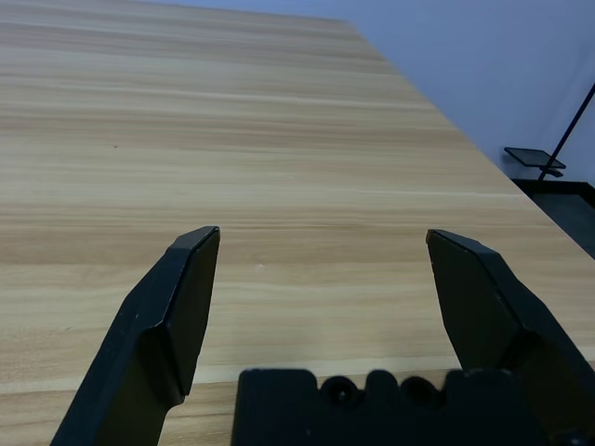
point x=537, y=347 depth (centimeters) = 7
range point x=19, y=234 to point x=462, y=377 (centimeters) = 27
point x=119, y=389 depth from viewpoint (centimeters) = 6
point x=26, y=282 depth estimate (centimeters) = 20
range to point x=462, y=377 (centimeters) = 6
